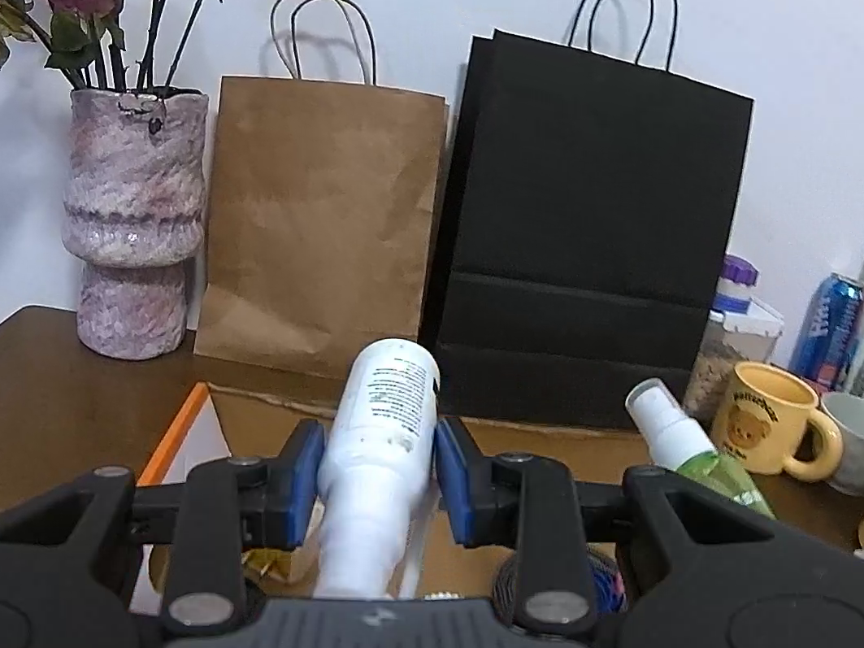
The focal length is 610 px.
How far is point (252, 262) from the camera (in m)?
0.55
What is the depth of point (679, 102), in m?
0.46
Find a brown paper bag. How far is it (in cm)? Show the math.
Pixel: (323, 171)
Opposite edges: (213, 166), (434, 197)
Span in pixels = √((434 - 213)² + (197 - 166)²) = 223 px
Actual span ≈ 20.5 cm
Distance = focal length · actual span / span in pixels = 610 · 20.5 / 223 = 56.1 cm
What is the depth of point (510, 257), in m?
0.49
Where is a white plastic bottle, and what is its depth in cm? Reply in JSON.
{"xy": [373, 476], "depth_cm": 11.7}
